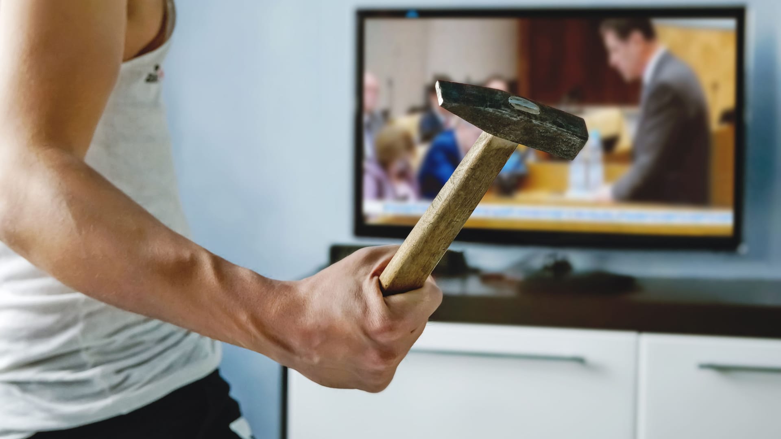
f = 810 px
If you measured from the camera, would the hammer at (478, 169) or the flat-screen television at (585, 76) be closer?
The hammer is closer.
